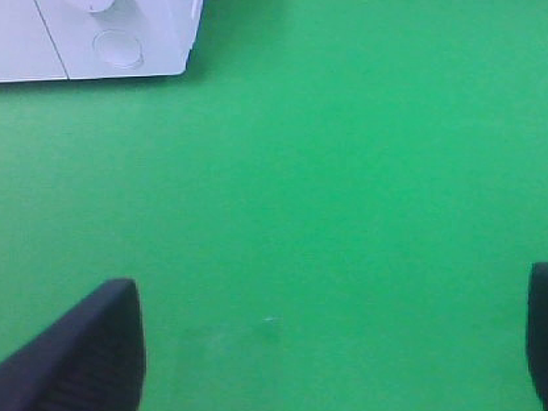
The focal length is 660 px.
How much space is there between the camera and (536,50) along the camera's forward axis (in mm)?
521

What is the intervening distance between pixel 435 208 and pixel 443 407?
5.16 inches

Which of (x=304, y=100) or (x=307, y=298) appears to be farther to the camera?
(x=304, y=100)

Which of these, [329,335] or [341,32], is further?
[341,32]

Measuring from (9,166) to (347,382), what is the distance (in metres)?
0.289

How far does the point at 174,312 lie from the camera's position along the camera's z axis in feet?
1.337

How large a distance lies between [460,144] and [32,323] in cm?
30.3

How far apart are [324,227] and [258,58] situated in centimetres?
18.2

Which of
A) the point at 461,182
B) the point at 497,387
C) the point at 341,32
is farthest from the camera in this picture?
the point at 341,32

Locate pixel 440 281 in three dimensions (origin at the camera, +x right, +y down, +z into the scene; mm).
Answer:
(101, 46, 401)

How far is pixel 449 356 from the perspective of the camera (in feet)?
1.222

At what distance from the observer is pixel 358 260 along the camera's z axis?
1.364 feet

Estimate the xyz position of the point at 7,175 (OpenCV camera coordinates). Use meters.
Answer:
(-0.188, -0.022, 0.489)

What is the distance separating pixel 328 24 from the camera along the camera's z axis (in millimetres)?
564

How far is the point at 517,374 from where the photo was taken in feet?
1.188

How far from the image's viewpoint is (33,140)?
1.667ft

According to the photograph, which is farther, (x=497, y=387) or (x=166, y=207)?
(x=166, y=207)

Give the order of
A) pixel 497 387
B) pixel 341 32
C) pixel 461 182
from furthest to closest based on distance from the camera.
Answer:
pixel 341 32, pixel 461 182, pixel 497 387

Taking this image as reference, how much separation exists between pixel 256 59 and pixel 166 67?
7.5cm

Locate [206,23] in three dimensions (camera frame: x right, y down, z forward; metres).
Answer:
(-0.060, -0.161, 0.578)

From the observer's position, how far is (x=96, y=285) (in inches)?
16.75

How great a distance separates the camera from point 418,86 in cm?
50.7

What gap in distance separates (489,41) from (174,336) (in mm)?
346
